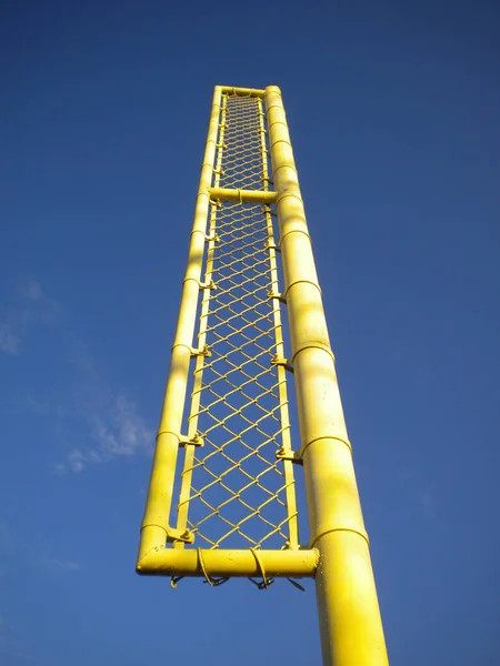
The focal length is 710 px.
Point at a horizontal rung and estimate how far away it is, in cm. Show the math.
Position in the image: (228, 562)
Edges: (139, 562), (317, 562)
Size in pixels = 317 − 139 = 178 px
Real size ≈ 38.0 cm
Depth = focal length × real size / size in pixels = 710 × 38.0 / 178 = 151.6 cm
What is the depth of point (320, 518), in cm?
157.2
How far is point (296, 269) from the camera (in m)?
2.257
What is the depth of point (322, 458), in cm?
167.7
